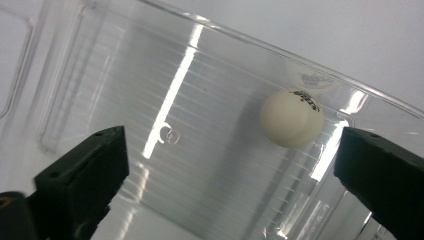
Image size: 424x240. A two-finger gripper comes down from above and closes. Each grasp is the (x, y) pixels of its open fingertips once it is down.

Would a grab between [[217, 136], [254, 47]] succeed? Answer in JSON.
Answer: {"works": false, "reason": "misses"}

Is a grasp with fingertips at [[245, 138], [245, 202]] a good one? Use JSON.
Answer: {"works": false, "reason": "misses"}

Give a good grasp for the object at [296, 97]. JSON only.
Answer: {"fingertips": [[265, 152], [310, 79]]}

